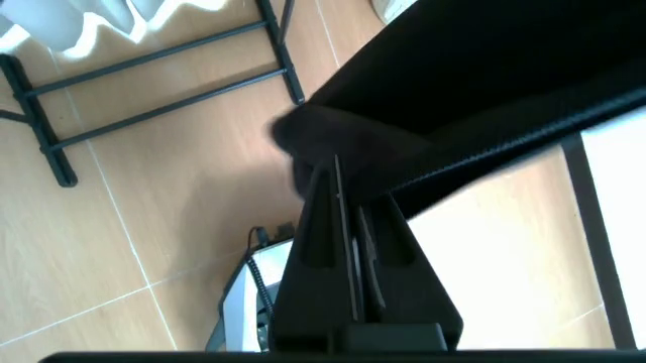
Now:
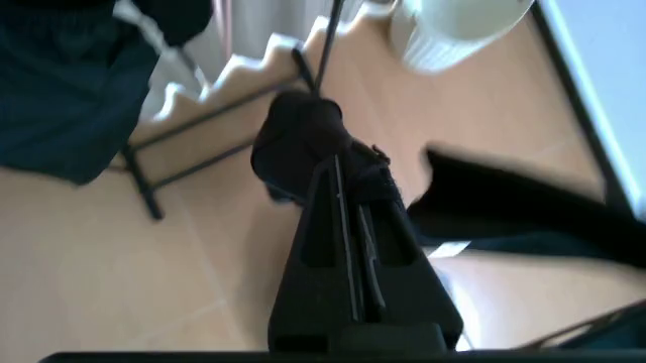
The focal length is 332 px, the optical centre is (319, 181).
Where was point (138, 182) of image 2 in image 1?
[43, 136]
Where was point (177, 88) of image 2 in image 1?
[100, 18]
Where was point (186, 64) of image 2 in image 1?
out of view
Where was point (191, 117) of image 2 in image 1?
[119, 58]
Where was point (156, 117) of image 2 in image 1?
[70, 52]
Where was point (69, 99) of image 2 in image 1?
out of view
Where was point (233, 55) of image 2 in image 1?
out of view
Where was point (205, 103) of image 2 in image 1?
[139, 43]
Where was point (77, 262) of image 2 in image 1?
out of view
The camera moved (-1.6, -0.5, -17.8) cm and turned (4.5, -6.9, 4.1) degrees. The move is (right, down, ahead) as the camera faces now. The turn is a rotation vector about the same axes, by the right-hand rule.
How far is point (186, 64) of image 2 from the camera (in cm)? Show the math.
Same point in image 1: out of view, so can't triangulate
Estimated depth ~ 102.4 cm
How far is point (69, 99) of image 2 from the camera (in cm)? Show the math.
Same point in image 1: out of view, so can't triangulate
Estimated depth ~ 38.8 cm
